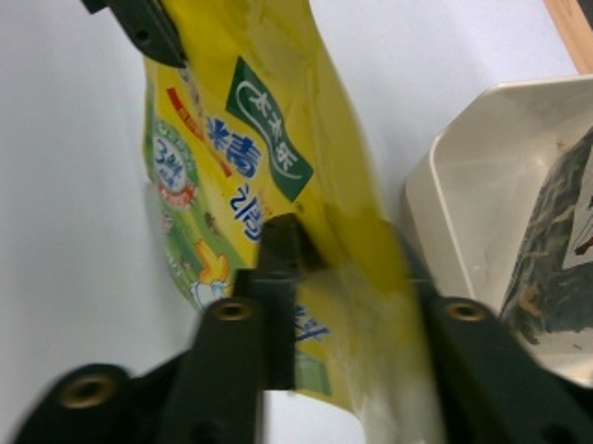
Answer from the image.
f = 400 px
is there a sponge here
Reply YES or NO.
NO
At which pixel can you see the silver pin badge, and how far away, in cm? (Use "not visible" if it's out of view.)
not visible
Can the camera see the pouch right now? Reply YES or NO.
YES
Who's closer to the camera, the surface at (419, 396) or the surface at (136, 130)?
The surface at (419, 396), I think.
need distance the surface at (115, 104) to the bin near (456, 195)
I need it in cm. (Use "not visible" if it's out of view.)
It's about 23.9 centimeters.
